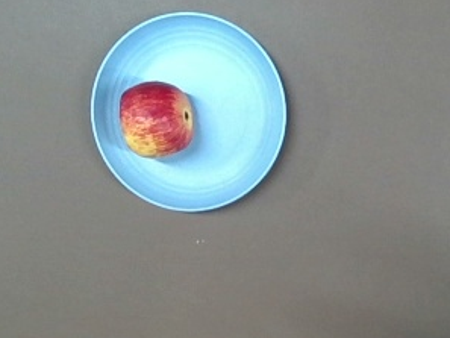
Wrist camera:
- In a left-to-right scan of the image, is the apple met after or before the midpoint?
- before
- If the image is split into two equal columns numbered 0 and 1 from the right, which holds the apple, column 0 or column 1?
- column 1
